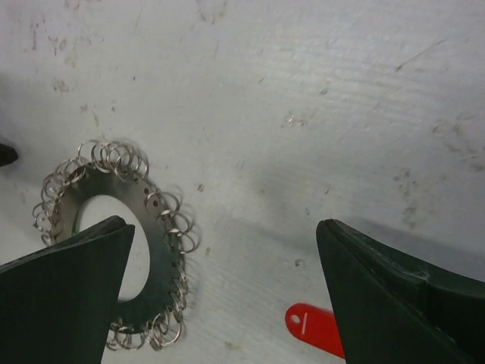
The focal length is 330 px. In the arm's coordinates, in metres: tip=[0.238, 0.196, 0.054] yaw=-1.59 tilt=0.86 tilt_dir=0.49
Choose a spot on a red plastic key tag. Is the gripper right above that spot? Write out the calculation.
Red plastic key tag: at (309, 326)
Spot straight below the gripper: (268, 200)
Error right in the image ≈ 0.028 m
Error up in the image ≈ -0.071 m
Image right, in the arm's axes = (cos(yaw), sin(yaw)) = (cos(-1.59), sin(-1.59)) = (-0.019, -1.000)
Image up, in the arm's axes = (-sin(yaw), cos(yaw)) = (1.000, -0.019)
Move = error right × image right + error up × image up = 0.028 × (-0.019, -1.000) + (-0.071) × (1.000, -0.019) = (-0.072, -0.027) m
New position = tip + move = (0.238, 0.196) + (-0.072, -0.027) = (0.166, 0.169) m
Distance to move = √((-0.072)² + (-0.027)²) = 0.077 m
Lined up (within 0.02 m)? 0.077 ≥ 0.02, so no
